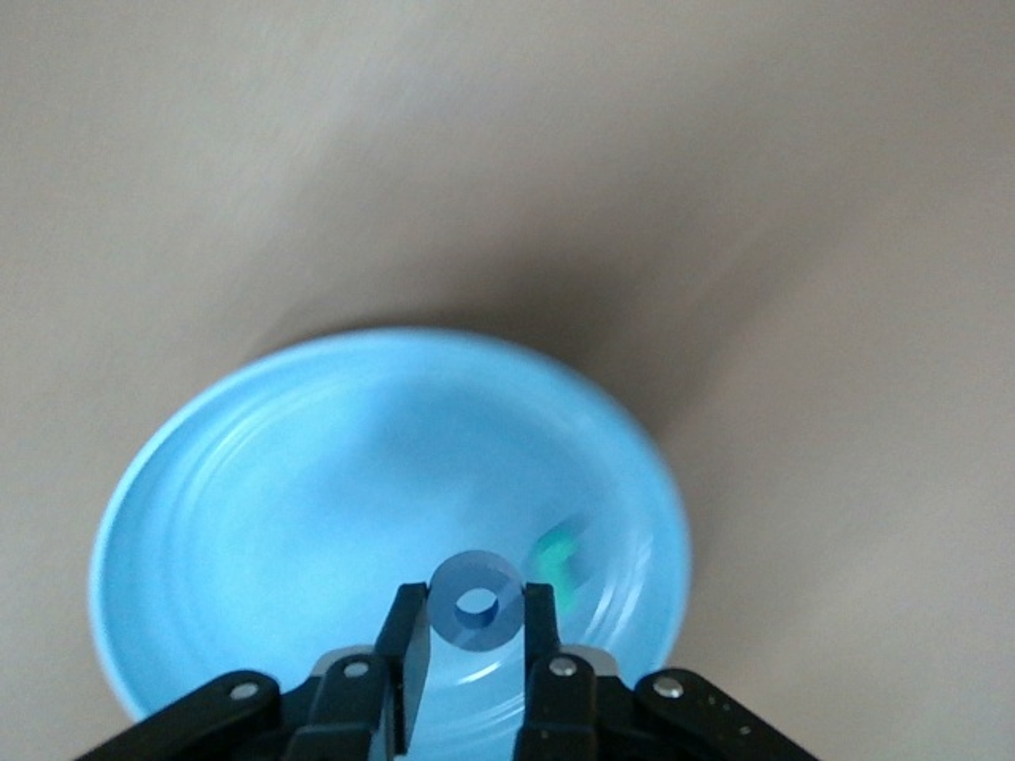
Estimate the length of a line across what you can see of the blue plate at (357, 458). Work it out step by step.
Real size ~ 18.0 cm
Edge pixels: (99, 535), (677, 494)
Size in pixels = sqrt((677 - 99)**2 + (535 - 494)**2) = 579 px
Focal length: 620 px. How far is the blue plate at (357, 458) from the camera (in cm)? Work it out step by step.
Distance from the camera = focal length * real size / size in pixels = 620 * 18.0 / 579 = 19.3 cm
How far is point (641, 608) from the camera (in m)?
0.230
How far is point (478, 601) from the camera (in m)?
0.157
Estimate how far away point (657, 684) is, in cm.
10.9
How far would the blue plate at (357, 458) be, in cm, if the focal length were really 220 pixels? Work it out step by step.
Distance from the camera = focal length * real size / size in pixels = 220 * 18.0 / 579 = 6.8 cm
